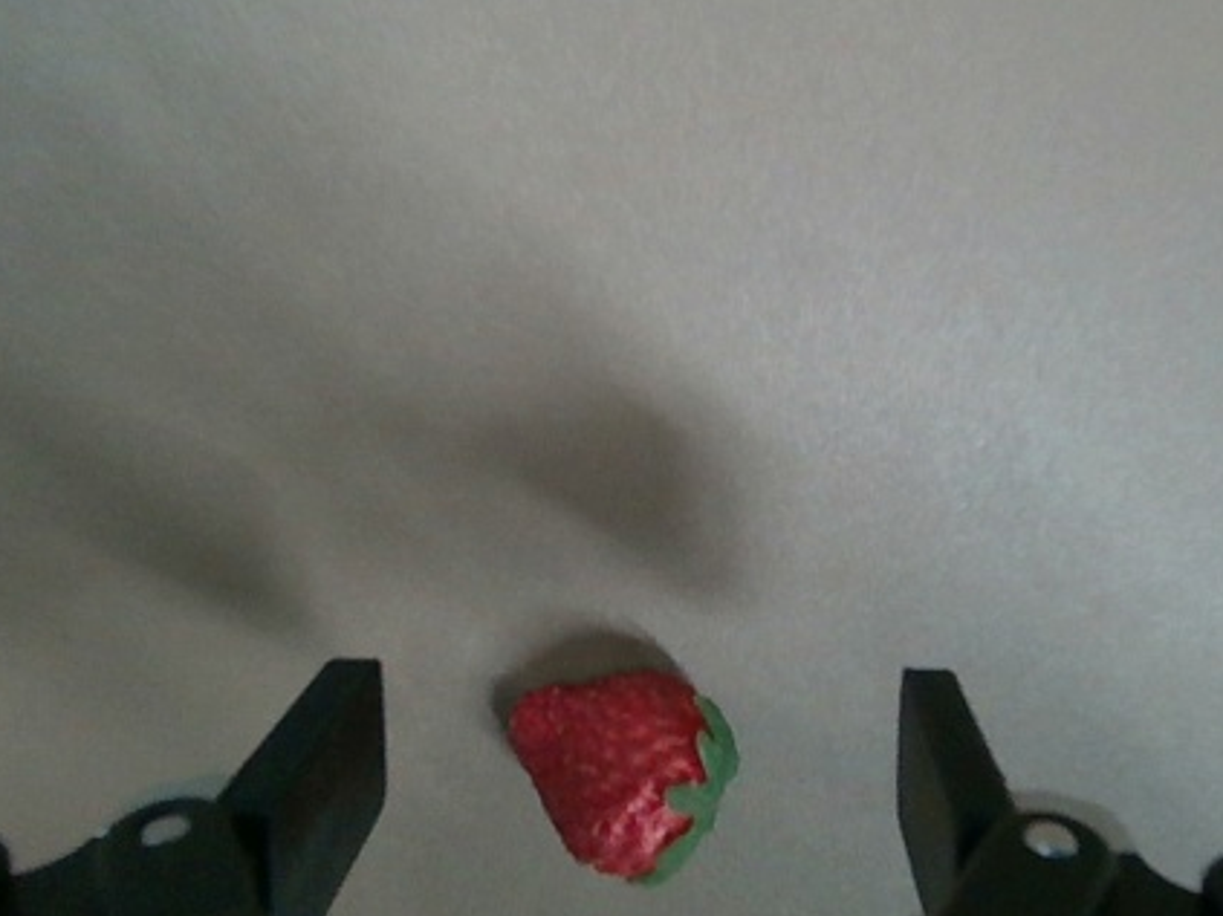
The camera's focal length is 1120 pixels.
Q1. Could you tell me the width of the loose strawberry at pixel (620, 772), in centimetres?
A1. 3 centimetres.

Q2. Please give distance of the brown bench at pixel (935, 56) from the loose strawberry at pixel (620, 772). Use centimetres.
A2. 12 centimetres.

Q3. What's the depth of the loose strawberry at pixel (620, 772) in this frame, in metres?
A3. 0.17 metres.

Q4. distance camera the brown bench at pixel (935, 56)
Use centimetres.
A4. 18 centimetres.

